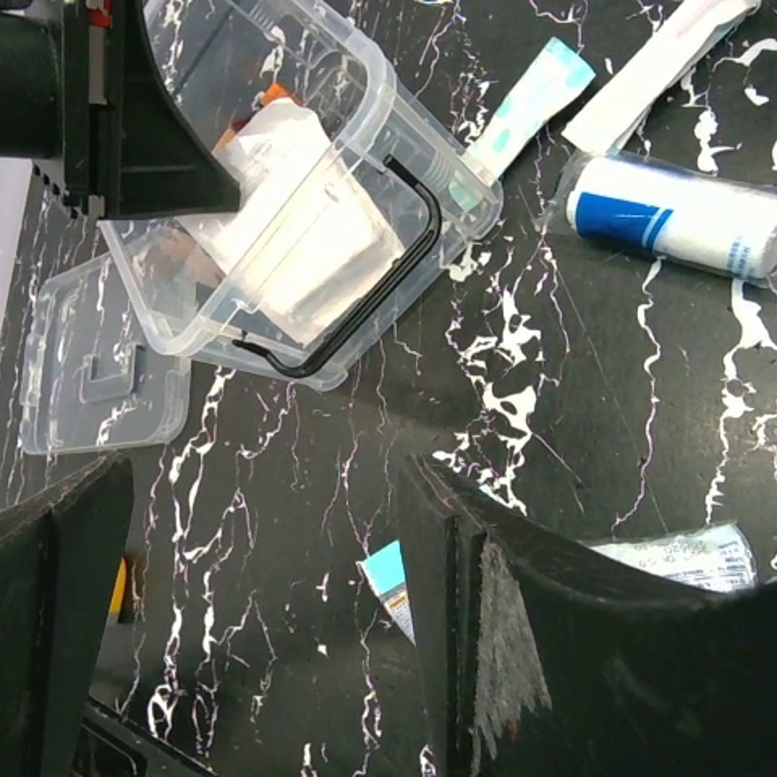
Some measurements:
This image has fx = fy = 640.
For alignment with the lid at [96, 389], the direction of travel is left.
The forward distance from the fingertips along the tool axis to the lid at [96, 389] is 28.2 cm.
